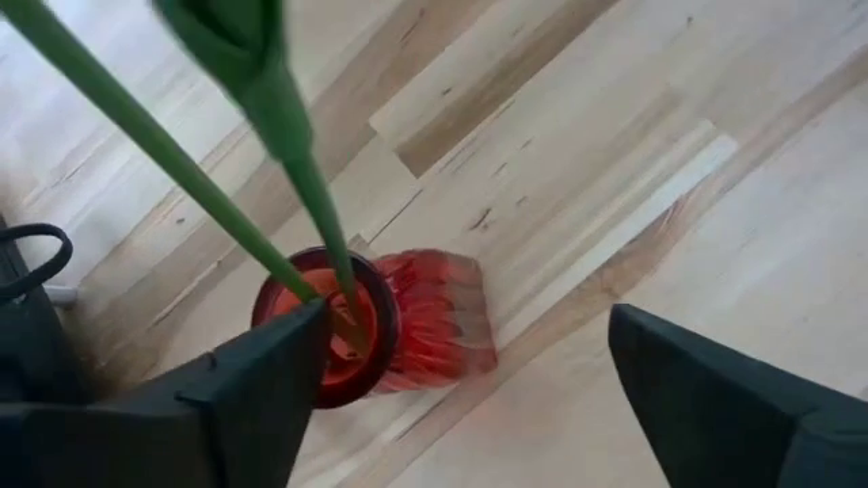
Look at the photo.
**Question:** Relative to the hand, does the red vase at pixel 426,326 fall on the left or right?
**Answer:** Left

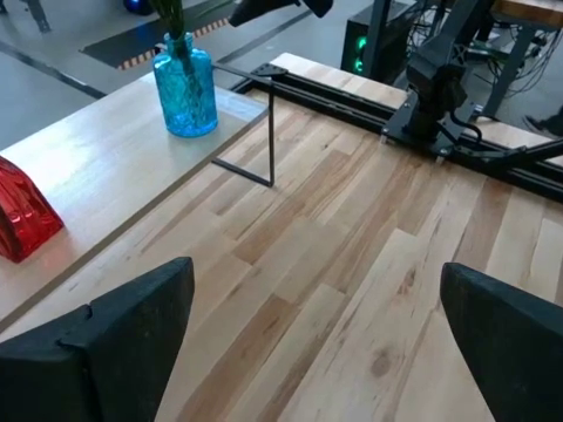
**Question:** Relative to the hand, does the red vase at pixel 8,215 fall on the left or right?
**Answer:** Left

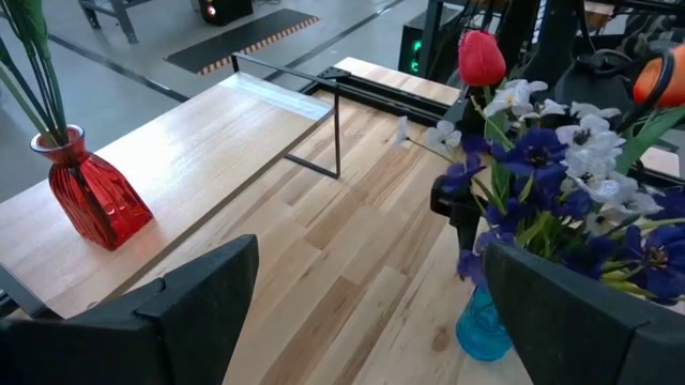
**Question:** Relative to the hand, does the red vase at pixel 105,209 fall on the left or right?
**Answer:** Left

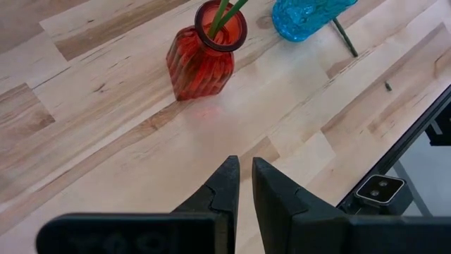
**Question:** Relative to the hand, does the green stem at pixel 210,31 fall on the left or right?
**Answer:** Left

